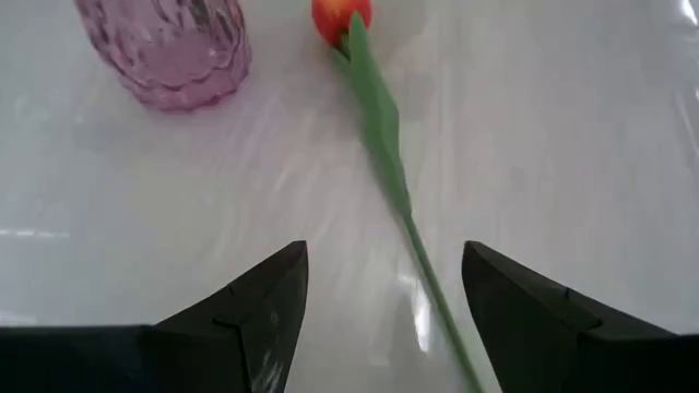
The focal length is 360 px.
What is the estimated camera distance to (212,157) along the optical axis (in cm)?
17.1

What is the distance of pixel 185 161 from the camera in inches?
6.68

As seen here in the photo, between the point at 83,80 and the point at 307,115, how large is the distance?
0.399 ft

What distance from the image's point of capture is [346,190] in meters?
0.169

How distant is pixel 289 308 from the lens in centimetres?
8.3

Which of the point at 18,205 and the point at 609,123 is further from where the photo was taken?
the point at 609,123

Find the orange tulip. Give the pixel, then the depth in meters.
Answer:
(341,18), 0.183 meters

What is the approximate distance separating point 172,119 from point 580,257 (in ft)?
0.690

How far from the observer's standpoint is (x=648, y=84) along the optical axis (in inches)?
8.36

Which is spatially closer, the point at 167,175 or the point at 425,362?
the point at 425,362

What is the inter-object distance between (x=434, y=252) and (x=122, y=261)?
0.441 feet

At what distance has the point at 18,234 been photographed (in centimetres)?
15.0

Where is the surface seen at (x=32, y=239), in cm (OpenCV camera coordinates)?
(-13.8, 1.7, 14.9)

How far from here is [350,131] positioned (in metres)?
0.183

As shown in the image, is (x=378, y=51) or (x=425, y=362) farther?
(x=378, y=51)

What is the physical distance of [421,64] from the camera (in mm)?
206

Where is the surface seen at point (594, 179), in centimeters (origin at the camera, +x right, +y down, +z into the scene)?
(12.4, -1.0, 18.1)

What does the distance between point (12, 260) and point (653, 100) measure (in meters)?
0.337
